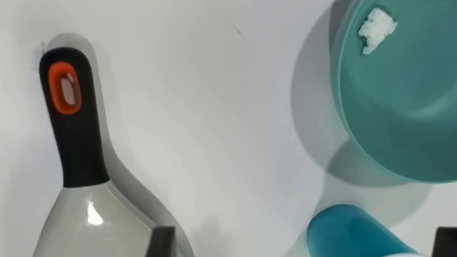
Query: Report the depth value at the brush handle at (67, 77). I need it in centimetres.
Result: 34.1 centimetres.
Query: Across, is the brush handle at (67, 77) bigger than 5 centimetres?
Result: No.
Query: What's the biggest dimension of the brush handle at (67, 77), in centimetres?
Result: 10.3 centimetres.
